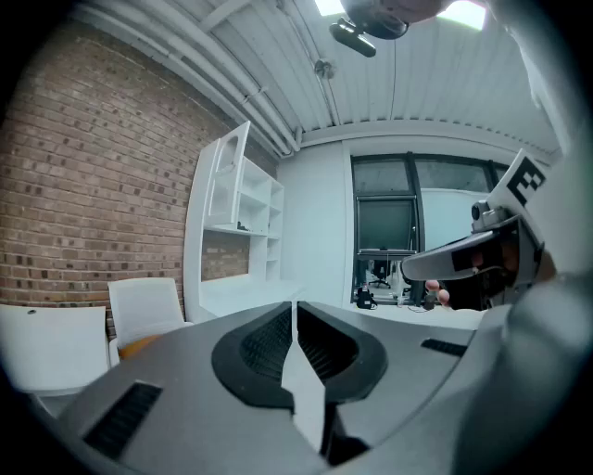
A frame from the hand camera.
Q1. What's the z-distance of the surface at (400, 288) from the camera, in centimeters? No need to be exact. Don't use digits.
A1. One hundred sixty-four centimetres.

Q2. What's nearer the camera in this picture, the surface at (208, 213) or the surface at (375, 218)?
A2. The surface at (208, 213).

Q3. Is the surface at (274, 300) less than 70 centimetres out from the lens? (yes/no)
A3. No.

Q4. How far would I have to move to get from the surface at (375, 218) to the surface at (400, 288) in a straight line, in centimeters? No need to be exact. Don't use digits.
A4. One hundred eight centimetres.

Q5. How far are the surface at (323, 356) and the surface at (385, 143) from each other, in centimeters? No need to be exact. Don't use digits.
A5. Two hundred forty-one centimetres.

